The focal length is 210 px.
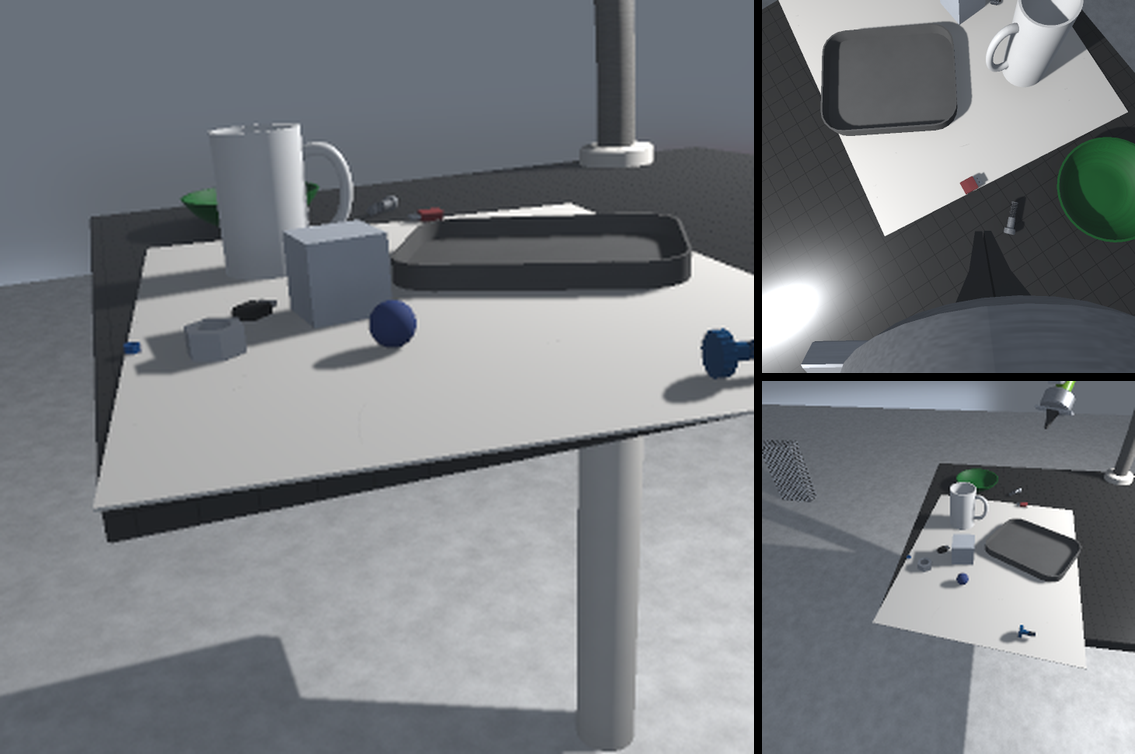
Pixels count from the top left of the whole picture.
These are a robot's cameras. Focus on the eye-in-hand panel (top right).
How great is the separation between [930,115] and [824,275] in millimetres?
290

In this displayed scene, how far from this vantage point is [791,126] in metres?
0.358

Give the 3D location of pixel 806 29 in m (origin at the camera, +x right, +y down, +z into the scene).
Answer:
(-0.242, -0.269, 0.376)

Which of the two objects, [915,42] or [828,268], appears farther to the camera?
[915,42]

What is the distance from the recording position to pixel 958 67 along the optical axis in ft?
1.132

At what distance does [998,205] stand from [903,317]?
0.694 ft

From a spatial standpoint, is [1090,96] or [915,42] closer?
[1090,96]

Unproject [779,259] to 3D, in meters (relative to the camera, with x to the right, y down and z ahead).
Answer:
(-0.254, 0.110, 0.333)

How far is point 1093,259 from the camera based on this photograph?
29.5 centimetres

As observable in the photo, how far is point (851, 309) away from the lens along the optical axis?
12.42 inches

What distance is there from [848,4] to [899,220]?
1.250 feet

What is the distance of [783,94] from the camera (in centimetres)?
36.6

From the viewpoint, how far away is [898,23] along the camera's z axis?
1.192ft

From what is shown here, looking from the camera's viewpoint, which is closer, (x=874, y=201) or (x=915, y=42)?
(x=874, y=201)

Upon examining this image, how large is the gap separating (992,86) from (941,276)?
0.303 meters

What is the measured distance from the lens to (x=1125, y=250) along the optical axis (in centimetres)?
29.3

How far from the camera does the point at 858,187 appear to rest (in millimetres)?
336
